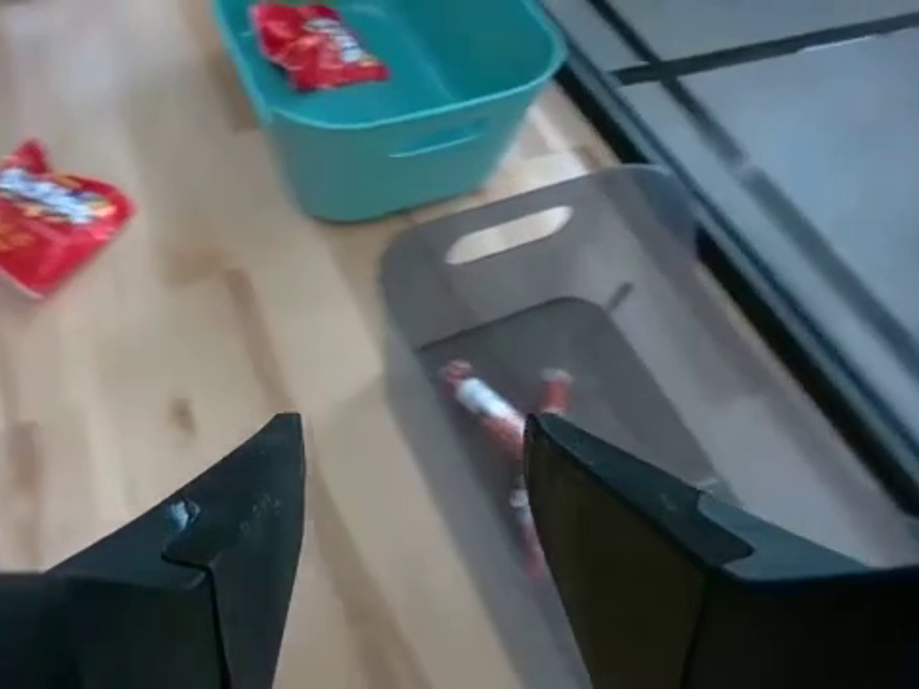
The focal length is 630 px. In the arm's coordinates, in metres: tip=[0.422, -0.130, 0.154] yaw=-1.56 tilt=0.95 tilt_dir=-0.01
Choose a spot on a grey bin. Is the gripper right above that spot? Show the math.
Grey bin: pixel (605, 326)
Going straight down, the gripper lands at: (388, 616)
Gap right in the image ≈ 0.108 m
Gap up in the image ≈ 0.132 m
Image right, in the arm's axes = (cos(yaw), sin(yaw)) = (cos(-1.56), sin(-1.56)) = (0.011, -1.000)
Image up, in the arm's axes = (-sin(yaw), cos(yaw)) = (1.000, 0.011)
Move = gap right × image right + gap up × image up = 0.108 × (0.011, -1.000) + 0.132 × (1.000, 0.011) = (0.133, -0.107) m
Goal = tip + move = (0.422, -0.130) + (0.133, -0.107) = (0.555, -0.237) m
Length of the move = √(0.133² + (-0.107)²) = 0.171 m
Lined up (within 0.02 m)? 0.171 ≥ 0.02, so no
